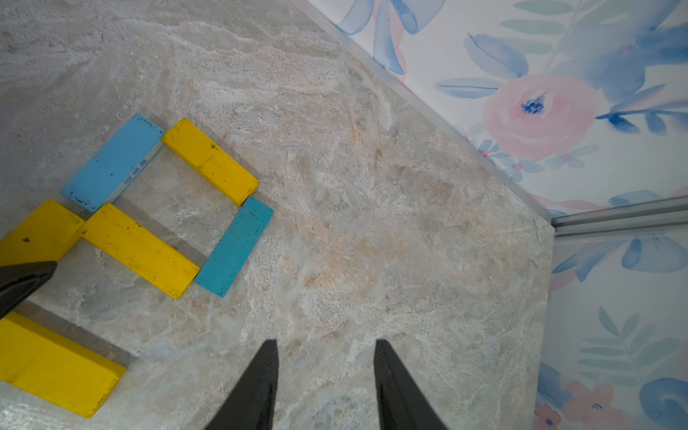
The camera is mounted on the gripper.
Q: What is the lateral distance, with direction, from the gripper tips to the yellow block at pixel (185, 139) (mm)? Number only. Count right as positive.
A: -139
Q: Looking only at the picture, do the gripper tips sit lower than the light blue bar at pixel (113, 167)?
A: yes
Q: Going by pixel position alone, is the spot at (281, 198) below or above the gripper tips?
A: above
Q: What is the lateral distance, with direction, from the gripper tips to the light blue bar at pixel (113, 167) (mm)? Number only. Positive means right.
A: -187
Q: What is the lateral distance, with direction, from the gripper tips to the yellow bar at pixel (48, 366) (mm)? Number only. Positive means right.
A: -201
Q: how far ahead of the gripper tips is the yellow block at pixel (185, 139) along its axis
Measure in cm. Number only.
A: 17.2
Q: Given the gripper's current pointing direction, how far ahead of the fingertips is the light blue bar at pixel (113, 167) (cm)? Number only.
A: 13.7
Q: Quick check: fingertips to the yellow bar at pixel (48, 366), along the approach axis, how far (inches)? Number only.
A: 1.7
